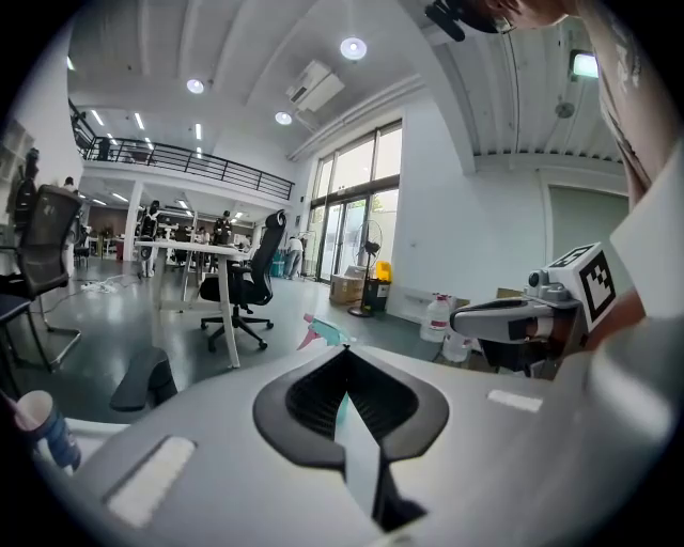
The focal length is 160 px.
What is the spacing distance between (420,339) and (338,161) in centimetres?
530.2

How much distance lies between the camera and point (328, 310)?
2.456m

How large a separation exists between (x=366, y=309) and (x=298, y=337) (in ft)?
4.807

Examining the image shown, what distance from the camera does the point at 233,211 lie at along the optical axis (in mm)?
5552

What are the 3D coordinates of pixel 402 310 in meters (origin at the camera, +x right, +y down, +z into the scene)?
(0.973, 0.679, 2.636)

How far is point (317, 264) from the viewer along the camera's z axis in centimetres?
483.0

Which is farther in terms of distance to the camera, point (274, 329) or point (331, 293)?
point (331, 293)

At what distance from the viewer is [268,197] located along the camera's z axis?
16.992 feet

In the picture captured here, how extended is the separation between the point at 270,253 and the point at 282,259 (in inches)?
149.84

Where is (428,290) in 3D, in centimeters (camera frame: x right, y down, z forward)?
(133.4, 31.5, 244.2)

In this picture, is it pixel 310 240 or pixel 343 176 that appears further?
pixel 310 240

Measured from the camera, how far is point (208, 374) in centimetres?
68.4

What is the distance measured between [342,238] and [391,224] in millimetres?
1455

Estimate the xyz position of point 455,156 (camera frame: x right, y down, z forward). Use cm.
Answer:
(185.4, -192.1, 207.2)

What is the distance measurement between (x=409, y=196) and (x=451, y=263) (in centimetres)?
140.1

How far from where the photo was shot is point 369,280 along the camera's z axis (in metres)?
2.758

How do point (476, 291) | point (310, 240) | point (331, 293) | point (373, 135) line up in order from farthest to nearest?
point (310, 240), point (373, 135), point (331, 293), point (476, 291)

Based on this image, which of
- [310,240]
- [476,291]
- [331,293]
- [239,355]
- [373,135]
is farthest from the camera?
[310,240]

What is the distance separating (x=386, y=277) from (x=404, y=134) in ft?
10.055

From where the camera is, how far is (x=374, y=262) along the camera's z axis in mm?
3330

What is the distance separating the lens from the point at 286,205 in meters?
5.728

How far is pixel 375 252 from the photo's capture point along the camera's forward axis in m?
2.403

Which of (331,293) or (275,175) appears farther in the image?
(275,175)
